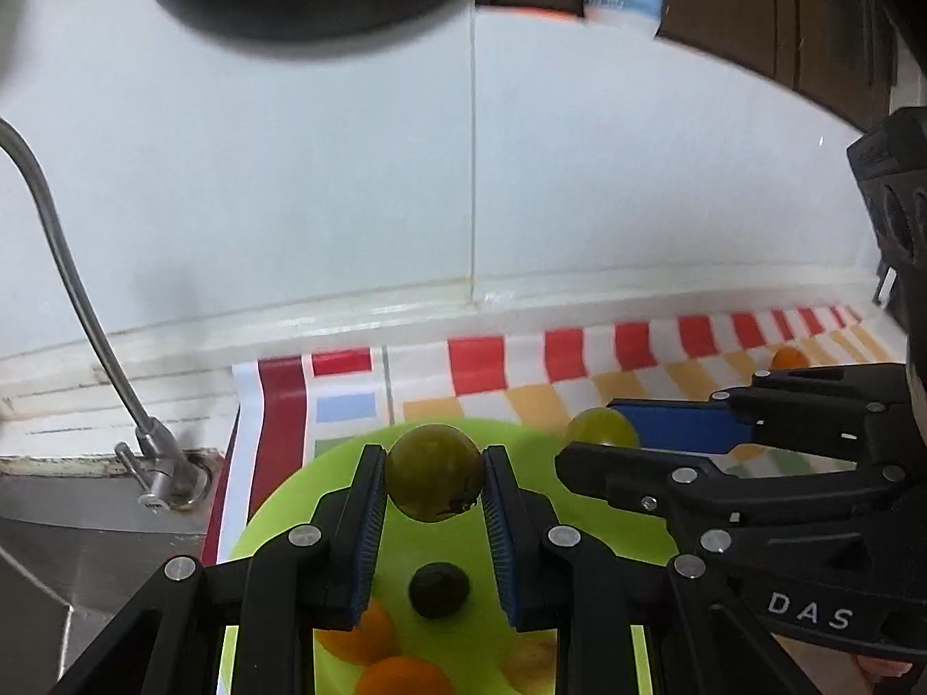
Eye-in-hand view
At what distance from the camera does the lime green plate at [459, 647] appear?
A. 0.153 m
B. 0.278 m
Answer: A
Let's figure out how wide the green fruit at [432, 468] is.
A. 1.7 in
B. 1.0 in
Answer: B
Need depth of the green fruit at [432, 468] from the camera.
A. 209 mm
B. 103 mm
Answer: B
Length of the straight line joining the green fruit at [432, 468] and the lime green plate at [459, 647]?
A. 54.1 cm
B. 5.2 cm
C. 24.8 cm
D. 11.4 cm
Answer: D
